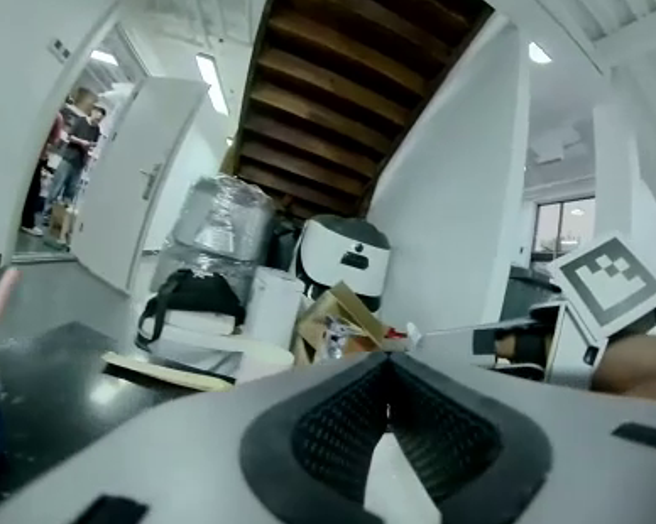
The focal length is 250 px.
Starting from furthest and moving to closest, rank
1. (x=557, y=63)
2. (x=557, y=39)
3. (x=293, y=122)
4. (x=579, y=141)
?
1. (x=579, y=141)
2. (x=293, y=122)
3. (x=557, y=63)
4. (x=557, y=39)

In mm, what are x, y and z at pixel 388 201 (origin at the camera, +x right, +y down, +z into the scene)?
(517, -526, 2144)

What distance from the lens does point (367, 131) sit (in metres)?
1.86

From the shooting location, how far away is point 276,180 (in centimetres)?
240.6

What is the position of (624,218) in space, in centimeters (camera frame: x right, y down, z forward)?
(160.8, -18.4, 80.4)

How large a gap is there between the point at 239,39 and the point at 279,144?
112.3cm

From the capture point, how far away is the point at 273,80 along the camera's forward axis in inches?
64.52

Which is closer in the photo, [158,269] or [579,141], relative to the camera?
[158,269]

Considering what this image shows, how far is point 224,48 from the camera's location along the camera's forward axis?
2165 mm

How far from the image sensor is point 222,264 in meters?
1.39

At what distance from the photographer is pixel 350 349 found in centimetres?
111.3

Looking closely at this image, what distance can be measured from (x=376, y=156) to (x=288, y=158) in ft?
2.60

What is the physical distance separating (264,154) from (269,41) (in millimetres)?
953

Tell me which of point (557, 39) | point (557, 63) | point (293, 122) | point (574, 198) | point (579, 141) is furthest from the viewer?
point (574, 198)

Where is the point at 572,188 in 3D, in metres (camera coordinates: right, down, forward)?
(6.324, -1.800, 4.569)

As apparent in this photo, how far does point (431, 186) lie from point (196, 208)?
138.0 cm

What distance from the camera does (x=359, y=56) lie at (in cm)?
134.0

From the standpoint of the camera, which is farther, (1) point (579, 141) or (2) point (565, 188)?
(2) point (565, 188)

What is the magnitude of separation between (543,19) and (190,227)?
2256mm

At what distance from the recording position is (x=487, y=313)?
33.14 inches

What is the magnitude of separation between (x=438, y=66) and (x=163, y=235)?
163.98 inches

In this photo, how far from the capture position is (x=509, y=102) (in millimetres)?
862

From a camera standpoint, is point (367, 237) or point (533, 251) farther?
point (533, 251)
